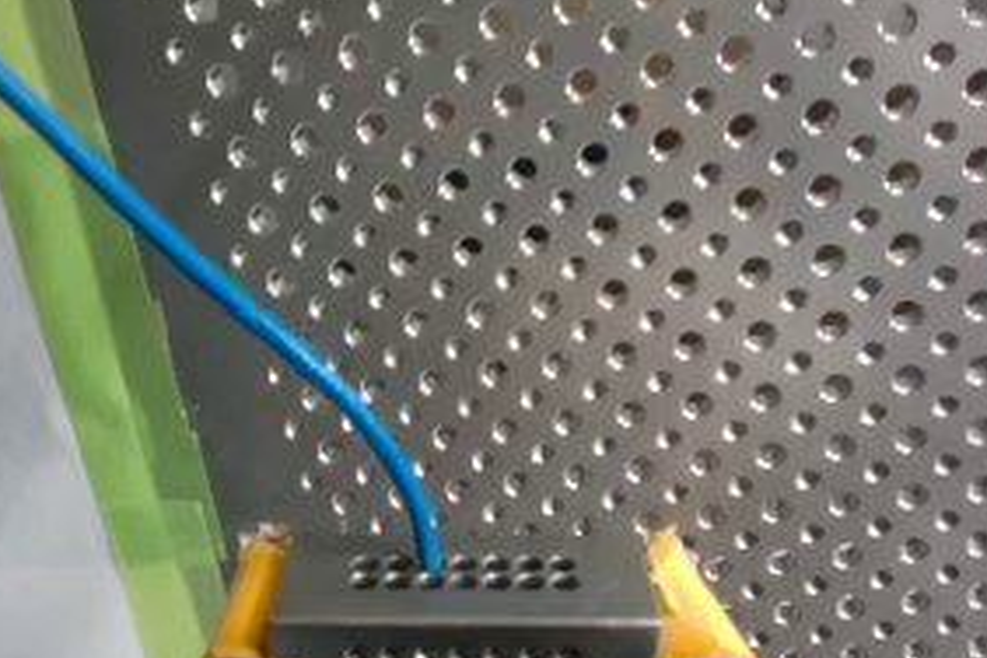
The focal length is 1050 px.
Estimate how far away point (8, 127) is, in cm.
31.9
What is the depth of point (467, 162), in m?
0.302
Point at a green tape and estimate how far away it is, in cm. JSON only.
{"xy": [75, 239], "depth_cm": 33.2}
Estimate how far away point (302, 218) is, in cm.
31.7
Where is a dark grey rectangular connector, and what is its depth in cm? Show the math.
Pixel: (537, 610)
Opposite edges: (278, 607), (656, 607)
Size in the image = 656 - 278 = 378 px
Real size ≈ 4.0 cm
Distance = focal length × real size / size in the image = 1050 × 4.0 / 378 = 11.1 cm
